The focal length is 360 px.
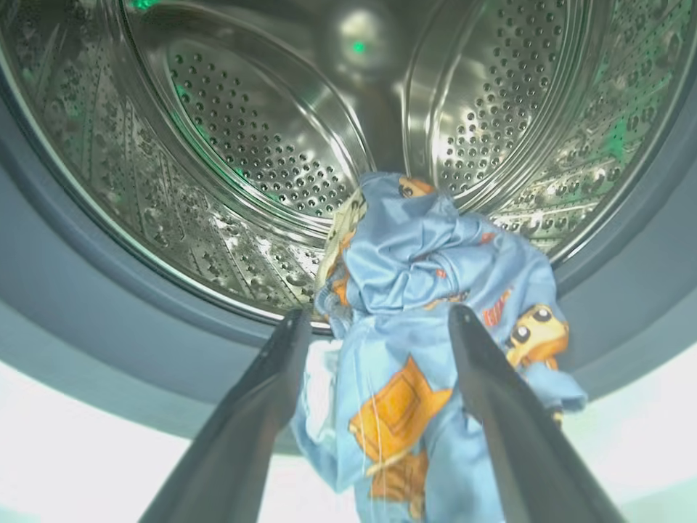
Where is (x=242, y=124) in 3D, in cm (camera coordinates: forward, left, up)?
(43.9, 12.7, 16.4)

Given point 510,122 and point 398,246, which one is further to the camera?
point 510,122

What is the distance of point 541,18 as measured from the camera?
0.352m

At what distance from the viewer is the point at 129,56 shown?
0.383m

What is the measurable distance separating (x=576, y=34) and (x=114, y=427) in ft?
1.675

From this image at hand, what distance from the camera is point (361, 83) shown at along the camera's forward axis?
37.9 cm

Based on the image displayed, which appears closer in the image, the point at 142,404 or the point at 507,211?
the point at 142,404

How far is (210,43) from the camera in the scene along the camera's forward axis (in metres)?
0.382

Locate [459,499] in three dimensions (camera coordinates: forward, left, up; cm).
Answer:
(12.5, -4.0, -8.6)

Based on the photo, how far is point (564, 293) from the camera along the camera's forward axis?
6.98 inches

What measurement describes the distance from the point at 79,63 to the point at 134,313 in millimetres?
265

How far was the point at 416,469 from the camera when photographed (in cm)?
14.2

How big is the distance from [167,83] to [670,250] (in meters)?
0.480

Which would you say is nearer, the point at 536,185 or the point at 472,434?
the point at 472,434

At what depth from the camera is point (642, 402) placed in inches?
6.21

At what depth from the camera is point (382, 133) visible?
0.407 metres

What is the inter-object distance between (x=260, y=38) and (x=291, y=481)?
15.56 inches

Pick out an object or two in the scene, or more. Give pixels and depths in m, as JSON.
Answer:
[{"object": "grey-blue gasket", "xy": [33, 290], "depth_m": 0.143}, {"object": "steel perforated drum", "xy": [250, 131], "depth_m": 0.440}]
